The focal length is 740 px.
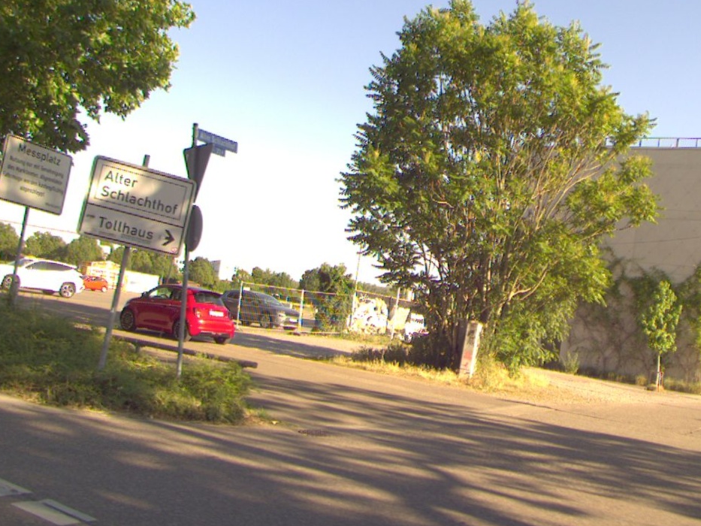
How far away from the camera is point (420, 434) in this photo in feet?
35.4

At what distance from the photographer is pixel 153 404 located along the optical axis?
9296 mm

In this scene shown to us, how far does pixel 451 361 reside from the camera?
807 inches

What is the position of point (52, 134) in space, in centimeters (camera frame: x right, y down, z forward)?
(-495, -205, 1326)

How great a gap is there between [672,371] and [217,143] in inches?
1554

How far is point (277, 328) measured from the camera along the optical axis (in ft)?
114

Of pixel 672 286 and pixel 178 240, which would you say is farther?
pixel 672 286

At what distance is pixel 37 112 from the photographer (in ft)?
42.7

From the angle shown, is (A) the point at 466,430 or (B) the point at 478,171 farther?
(B) the point at 478,171

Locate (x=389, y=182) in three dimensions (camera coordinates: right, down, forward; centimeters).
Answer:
(101, -194, 1862)

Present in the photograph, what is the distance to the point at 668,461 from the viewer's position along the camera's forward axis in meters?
10.7

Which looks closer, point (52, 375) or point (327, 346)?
point (52, 375)

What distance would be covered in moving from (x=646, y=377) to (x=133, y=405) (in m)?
40.4

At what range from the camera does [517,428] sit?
12.3 m

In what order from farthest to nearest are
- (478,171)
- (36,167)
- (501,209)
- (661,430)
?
(478,171)
(501,209)
(661,430)
(36,167)

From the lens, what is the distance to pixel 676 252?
4366 centimetres

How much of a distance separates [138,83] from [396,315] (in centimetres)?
2780

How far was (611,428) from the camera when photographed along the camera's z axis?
13637 mm

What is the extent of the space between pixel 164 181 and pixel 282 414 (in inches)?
144

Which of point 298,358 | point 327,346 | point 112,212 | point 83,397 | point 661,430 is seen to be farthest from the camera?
point 327,346

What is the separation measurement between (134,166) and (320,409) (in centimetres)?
466

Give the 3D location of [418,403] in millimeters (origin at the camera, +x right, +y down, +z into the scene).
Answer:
(1327, 2632, 14188)

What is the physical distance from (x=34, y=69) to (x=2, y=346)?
18.6ft
